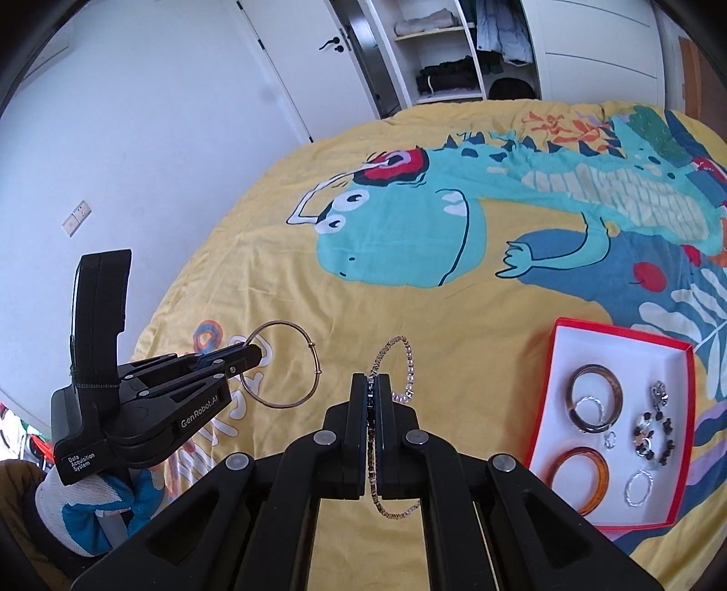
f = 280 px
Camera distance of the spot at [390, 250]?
45.0 centimetres
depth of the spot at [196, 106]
118.1 centimetres
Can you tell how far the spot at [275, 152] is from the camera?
186.0 centimetres
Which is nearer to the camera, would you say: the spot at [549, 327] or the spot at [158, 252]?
the spot at [549, 327]
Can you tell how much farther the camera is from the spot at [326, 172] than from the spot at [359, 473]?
68.7 centimetres
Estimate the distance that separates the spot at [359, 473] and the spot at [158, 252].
171.2 centimetres
